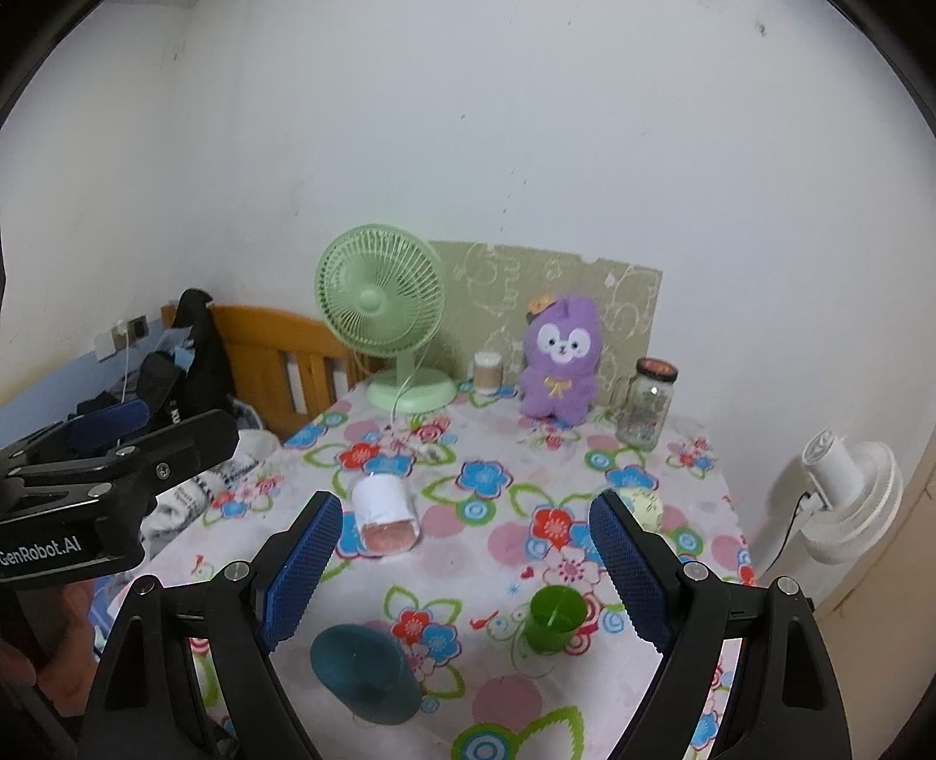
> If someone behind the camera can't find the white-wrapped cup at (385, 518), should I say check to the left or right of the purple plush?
left
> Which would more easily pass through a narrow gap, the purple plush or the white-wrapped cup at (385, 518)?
the white-wrapped cup
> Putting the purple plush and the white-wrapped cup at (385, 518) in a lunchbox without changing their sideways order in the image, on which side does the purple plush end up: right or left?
right
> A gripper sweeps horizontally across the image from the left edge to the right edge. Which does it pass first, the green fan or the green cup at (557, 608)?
the green fan
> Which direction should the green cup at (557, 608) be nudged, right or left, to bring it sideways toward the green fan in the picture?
left
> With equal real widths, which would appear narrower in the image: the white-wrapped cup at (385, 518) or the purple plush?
the purple plush
